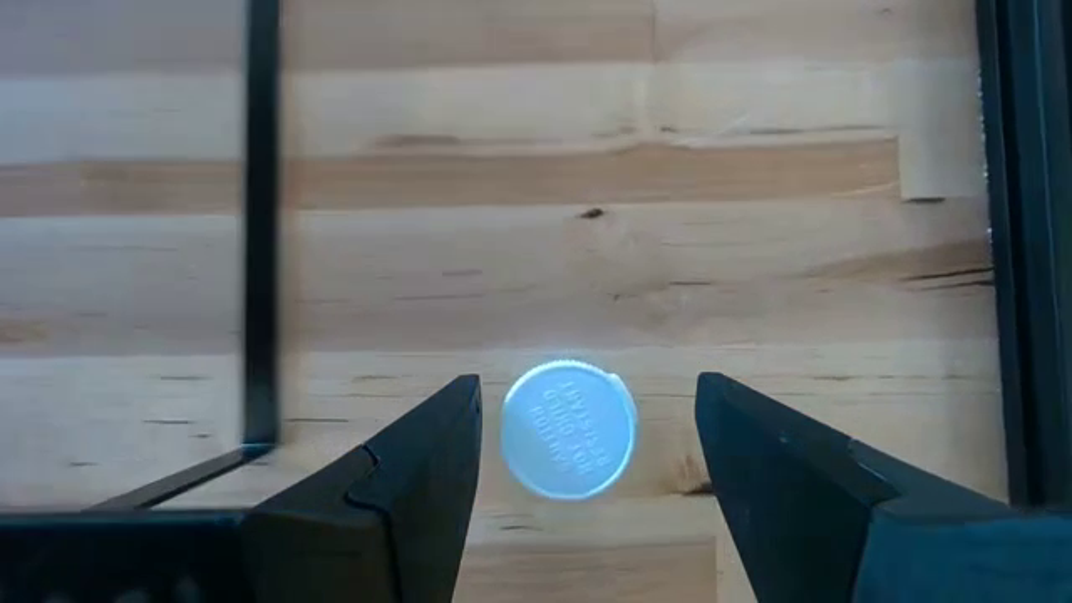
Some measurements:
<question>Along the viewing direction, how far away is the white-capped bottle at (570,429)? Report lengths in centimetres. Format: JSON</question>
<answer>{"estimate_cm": 10.3}</answer>
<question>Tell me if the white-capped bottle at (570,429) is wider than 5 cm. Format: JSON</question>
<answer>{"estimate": false}</answer>
